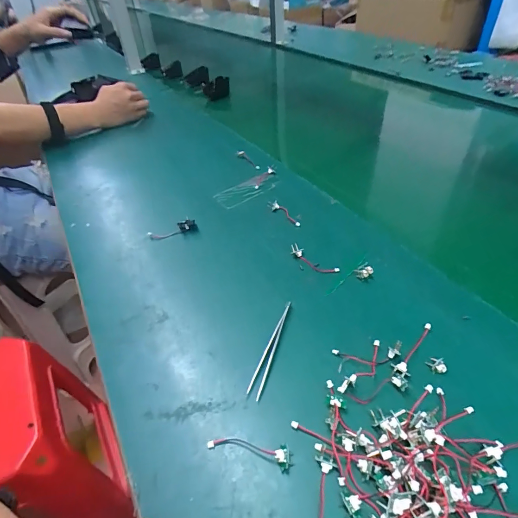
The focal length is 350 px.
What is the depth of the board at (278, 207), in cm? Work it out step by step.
Opposite edges: (270, 203), (300, 226)
Physical size across the line of sight ≈ 5.0 cm
Size in the image = √((300 - 270)² + (226 - 203)²) = 38 px
Depth = focal length · physical size / size in the image = 350 · 5.0 / 38 = 46.1 cm
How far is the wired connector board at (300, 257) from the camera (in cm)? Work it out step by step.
Opposite edges: (291, 245), (339, 273)
Physical size across the line of sight ≈ 6.2 cm
Size in the image = √((339 - 291)² + (273 - 245)²) = 56 px
Depth = focal length · physical size / size in the image = 350 · 6.2 / 56 = 38.8 cm
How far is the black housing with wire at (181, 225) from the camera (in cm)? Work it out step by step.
Opposite edges: (147, 235), (197, 224)
Physical size across the line of sight ≈ 6.6 cm
Size in the image = √((197 - 147)² + (235 - 224)²) = 51 px
Depth = focal length · physical size / size in the image = 350 · 6.6 / 51 = 45.3 cm
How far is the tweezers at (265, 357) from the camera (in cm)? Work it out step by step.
Opposite edges: (285, 307), (251, 391)
Physical size across the line of sight ≈ 8.3 cm
Size in the image = √((285 - 251)² + (391 - 307)²) = 91 px
Depth = focal length · physical size / size in the image = 350 · 8.3 / 91 = 31.9 cm
